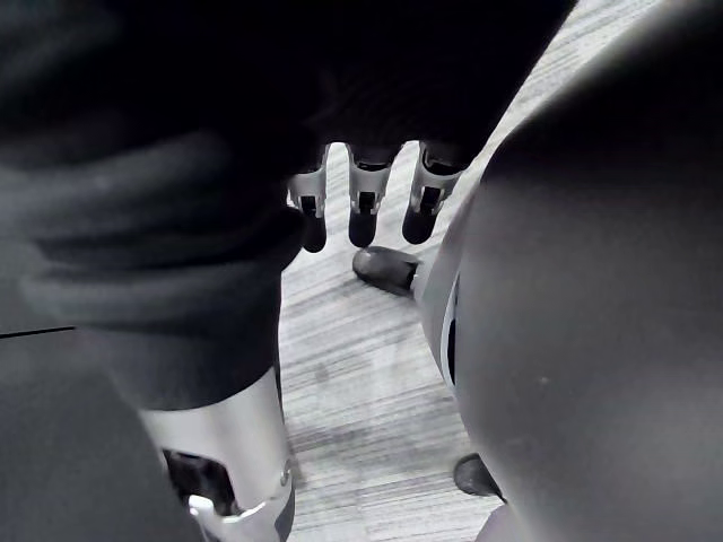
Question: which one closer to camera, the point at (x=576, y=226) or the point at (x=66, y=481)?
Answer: point at (x=576, y=226)

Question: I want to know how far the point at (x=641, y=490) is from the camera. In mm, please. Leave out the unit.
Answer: 67

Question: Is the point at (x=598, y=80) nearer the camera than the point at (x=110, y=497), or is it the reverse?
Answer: point at (x=598, y=80)

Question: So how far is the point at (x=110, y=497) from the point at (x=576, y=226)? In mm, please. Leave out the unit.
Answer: 490

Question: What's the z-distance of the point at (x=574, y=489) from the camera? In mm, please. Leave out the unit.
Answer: 83

